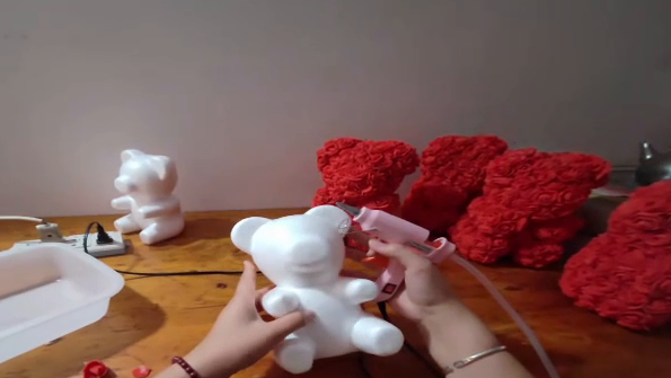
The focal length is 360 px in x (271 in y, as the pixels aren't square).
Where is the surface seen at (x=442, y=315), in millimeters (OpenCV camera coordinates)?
(99, 154, 331)

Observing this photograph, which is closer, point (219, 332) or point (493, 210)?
point (219, 332)

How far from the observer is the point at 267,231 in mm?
347

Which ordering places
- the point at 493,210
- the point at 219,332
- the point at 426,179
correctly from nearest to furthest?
the point at 219,332, the point at 493,210, the point at 426,179

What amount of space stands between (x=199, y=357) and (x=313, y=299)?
125 mm

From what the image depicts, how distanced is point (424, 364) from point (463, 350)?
0.078m

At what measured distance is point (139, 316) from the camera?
0.387 m

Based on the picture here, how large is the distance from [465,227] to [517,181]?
126 mm

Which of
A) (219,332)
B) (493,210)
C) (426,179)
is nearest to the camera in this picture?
(219,332)

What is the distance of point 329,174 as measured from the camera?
2.111ft

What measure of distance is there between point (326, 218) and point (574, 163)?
440mm

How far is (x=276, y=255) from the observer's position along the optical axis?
0.322m

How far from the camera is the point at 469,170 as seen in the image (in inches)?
29.29

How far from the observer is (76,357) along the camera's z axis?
0.299m

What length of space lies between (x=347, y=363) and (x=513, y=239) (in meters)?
0.420

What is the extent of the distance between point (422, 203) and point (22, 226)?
31.77 inches

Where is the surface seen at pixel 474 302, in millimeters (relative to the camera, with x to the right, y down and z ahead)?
(199, 216, 530)

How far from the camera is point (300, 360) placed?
0.271 metres

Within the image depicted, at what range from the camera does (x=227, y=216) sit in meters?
0.770

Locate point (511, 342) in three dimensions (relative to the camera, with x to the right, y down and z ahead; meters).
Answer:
(0.215, 0.248, 0.444)

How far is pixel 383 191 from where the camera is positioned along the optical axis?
63.3cm
